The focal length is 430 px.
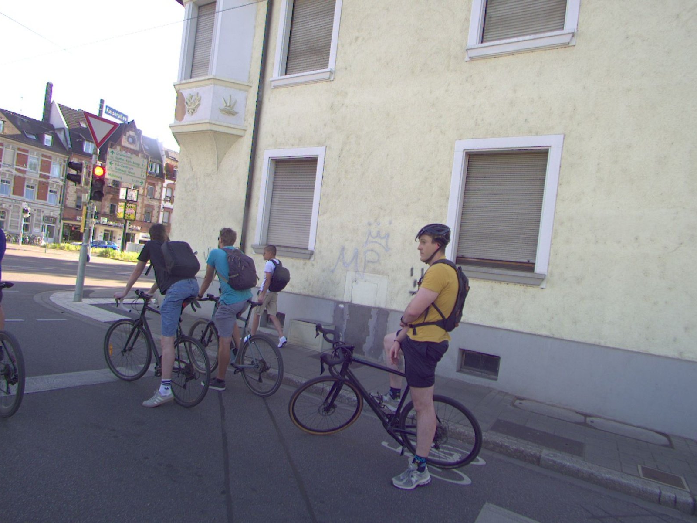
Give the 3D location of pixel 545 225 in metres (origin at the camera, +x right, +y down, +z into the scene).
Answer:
(2.79, -0.49, 6.18)

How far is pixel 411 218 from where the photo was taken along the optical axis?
23.7 ft

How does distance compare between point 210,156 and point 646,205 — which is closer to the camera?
point 646,205

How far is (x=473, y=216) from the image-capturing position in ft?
22.4

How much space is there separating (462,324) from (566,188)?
3.83 meters

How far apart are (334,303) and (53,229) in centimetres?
5891

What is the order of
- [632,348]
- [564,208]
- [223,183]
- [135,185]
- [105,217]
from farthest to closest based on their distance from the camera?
[105,217]
[135,185]
[223,183]
[564,208]
[632,348]

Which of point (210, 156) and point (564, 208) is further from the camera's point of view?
point (210, 156)

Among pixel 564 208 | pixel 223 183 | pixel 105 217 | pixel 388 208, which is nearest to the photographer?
pixel 564 208

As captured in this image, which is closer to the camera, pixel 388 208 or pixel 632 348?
pixel 632 348

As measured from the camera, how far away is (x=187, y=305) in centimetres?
436

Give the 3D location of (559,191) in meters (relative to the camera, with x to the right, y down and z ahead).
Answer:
(2.96, -0.93, 6.14)

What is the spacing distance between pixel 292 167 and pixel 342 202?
1558 millimetres

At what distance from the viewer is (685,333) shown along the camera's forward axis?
5315 millimetres

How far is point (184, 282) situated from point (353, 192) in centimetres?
414

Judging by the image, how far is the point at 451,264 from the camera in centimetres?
329

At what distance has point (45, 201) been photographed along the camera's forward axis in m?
52.1

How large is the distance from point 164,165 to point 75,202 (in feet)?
50.2

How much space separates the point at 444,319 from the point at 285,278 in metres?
4.29

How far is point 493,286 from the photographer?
21.3 ft

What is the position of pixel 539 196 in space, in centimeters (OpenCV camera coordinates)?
(280, -91, 639)

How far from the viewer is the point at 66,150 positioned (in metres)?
54.0

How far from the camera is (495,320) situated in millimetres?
6429
